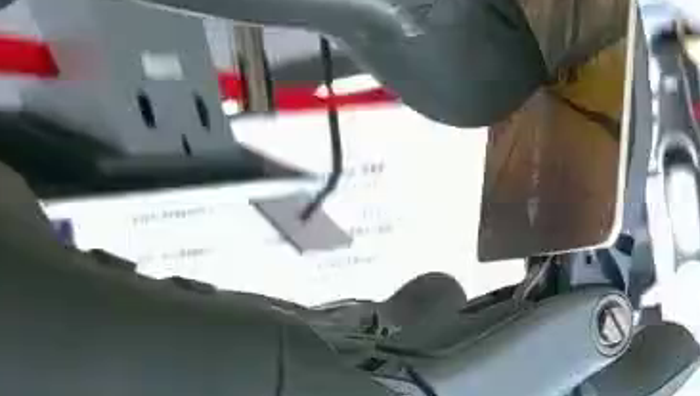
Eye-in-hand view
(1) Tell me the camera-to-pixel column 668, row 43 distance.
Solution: About 6.2 feet
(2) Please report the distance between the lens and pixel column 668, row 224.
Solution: About 6.0 feet
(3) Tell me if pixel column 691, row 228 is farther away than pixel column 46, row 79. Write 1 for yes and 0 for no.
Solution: 1
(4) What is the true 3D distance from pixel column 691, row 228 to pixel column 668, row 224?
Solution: About 0.2 feet
